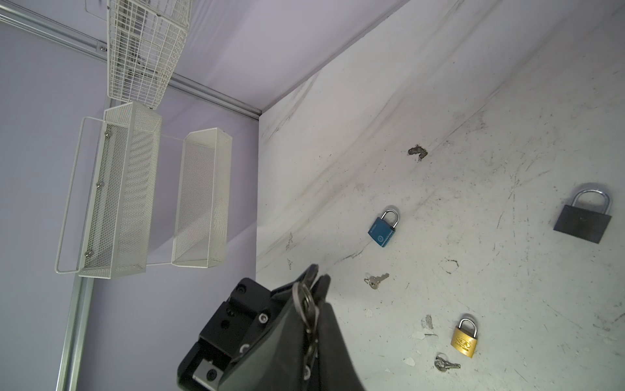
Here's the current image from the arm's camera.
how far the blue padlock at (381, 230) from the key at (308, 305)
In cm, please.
about 31.9 cm
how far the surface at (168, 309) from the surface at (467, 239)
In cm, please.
about 67.8 cm
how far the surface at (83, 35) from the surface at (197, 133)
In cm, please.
about 30.6 cm
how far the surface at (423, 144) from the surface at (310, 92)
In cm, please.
about 34.5 cm
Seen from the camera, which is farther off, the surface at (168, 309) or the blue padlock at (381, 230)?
the surface at (168, 309)
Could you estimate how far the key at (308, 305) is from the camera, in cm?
about 9.0 cm
